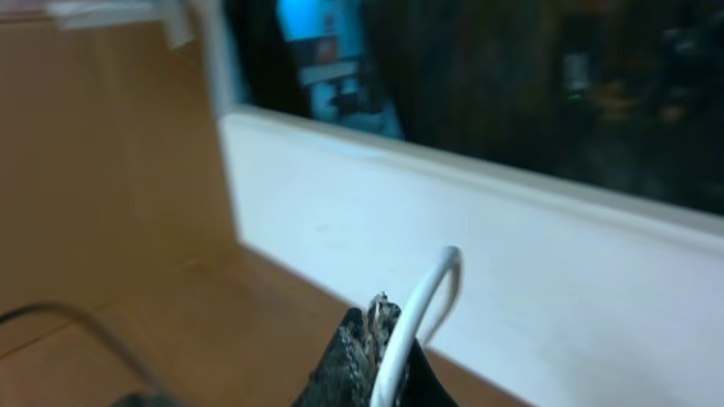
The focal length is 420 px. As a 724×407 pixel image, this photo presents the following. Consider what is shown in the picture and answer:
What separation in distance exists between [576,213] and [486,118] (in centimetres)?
21.9

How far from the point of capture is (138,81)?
87.5 centimetres

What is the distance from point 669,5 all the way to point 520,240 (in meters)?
0.335

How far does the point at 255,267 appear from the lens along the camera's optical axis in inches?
41.37

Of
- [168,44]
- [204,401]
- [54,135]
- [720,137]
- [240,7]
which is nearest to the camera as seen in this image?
[720,137]

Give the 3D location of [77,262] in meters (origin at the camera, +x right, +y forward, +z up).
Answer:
(-0.600, 0.864, -0.123)

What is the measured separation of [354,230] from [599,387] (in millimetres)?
472

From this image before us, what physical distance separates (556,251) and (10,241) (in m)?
0.949

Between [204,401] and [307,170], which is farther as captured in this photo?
[307,170]

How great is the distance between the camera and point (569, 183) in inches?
22.31

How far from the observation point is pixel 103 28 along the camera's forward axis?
81.1cm

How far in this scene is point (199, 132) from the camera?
1004 millimetres

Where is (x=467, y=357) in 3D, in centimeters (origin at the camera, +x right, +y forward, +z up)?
(18.5, 73.1, -27.1)

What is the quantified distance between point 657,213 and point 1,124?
3.366ft

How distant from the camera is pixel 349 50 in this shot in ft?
2.657

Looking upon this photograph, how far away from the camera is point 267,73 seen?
0.997 m

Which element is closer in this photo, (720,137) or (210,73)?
(720,137)

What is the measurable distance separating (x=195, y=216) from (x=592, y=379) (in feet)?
2.985

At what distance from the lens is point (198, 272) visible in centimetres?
103.9

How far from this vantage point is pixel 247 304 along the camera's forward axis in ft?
3.038

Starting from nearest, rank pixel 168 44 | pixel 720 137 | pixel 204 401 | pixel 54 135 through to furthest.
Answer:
pixel 720 137
pixel 204 401
pixel 54 135
pixel 168 44

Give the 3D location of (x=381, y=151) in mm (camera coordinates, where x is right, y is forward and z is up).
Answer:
(35, 724, 92)

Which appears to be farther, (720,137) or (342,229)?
(342,229)
